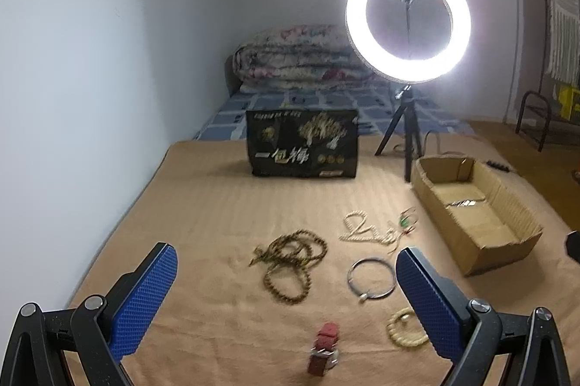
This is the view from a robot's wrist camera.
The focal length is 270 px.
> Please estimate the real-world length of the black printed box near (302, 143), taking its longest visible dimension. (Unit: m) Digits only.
0.234
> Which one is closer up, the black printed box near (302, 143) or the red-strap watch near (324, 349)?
red-strap watch
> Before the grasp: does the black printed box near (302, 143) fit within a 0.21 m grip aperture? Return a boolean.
true
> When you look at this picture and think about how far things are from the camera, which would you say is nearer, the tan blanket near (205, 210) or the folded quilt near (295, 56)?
tan blanket
